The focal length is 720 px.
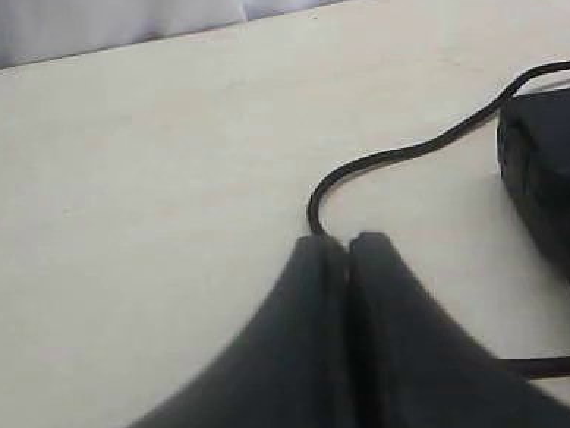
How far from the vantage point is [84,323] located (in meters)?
0.393

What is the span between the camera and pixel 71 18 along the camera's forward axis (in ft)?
2.089

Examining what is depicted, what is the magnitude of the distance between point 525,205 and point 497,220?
0.030 m

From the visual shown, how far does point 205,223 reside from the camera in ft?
1.445

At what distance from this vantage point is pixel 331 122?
0.506m

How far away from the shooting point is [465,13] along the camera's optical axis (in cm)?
60.9

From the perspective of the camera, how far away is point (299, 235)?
1.376 feet

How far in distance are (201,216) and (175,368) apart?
0.113 metres

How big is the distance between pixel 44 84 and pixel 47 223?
0.204 m

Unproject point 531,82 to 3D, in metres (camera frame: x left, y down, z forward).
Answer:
(-0.178, -0.094, 0.504)

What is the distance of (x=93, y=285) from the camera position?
0.415 m

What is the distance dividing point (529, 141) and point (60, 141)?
0.344 meters

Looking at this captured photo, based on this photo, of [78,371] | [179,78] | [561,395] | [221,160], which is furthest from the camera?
[179,78]

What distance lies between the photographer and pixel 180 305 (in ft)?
1.283

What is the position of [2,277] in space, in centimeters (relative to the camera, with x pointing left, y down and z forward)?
(15.9, 3.5, 43.4)

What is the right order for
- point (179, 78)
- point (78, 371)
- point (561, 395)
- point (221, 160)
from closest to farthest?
point (561, 395) → point (78, 371) → point (221, 160) → point (179, 78)

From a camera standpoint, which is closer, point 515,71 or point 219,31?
point 515,71

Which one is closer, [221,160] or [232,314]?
[232,314]

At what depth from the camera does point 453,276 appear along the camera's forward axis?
37.5 cm

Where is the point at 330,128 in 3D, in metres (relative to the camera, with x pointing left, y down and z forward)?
(-0.032, -0.060, 0.502)

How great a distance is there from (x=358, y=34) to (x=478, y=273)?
30.4 cm

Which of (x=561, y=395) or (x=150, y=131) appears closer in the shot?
(x=561, y=395)

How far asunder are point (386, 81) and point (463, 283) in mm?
220
